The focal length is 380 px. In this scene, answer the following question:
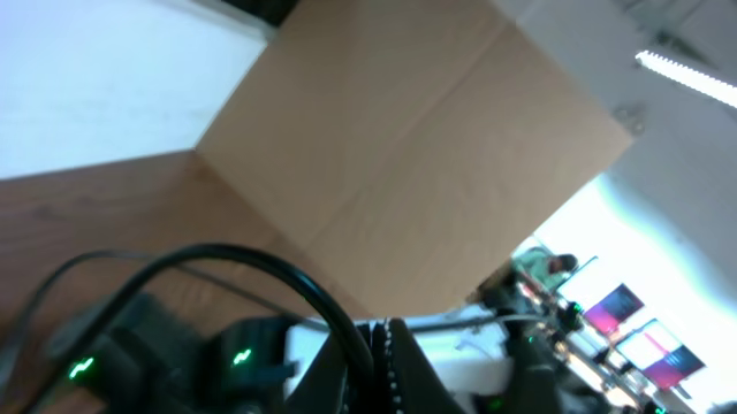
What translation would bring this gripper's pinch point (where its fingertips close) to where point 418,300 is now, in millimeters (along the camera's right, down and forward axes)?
(129, 221, 930)

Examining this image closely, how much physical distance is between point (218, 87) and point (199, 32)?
0.663 ft

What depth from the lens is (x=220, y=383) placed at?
276 millimetres

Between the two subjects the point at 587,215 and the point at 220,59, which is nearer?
the point at 220,59

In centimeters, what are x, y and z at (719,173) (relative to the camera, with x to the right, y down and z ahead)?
(278.2, -27.7, 296.6)

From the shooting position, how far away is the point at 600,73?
9.656ft

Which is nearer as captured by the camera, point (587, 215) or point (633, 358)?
point (633, 358)

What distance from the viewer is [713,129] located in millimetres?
2900

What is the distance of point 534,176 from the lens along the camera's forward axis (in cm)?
91.2

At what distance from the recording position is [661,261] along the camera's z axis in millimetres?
3180

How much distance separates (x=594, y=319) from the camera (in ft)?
8.80

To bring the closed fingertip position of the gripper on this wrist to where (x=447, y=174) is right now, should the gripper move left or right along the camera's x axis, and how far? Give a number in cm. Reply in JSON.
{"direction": "right", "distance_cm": 19.0}

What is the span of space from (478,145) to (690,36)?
9.083 feet

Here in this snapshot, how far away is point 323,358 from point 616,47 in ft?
11.91

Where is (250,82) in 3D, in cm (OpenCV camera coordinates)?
(-30.8, -31.9, 94.8)

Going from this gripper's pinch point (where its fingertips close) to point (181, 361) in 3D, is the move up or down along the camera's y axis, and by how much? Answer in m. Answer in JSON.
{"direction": "down", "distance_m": 0.085}

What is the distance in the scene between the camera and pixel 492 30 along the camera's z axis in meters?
0.84

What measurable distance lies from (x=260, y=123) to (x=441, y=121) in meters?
0.46

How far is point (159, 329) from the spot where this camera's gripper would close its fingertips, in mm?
248

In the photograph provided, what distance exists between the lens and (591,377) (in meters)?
2.26

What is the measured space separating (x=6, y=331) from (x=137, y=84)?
42.3cm

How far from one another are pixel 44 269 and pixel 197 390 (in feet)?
1.32

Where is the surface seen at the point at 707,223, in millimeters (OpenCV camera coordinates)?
(2785, 133, 3069)

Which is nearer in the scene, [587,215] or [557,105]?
[557,105]

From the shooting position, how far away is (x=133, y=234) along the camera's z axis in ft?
2.20

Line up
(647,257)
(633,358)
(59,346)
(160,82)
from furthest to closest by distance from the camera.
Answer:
(647,257)
(633,358)
(160,82)
(59,346)

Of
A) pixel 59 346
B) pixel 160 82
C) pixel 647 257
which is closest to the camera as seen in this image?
pixel 59 346
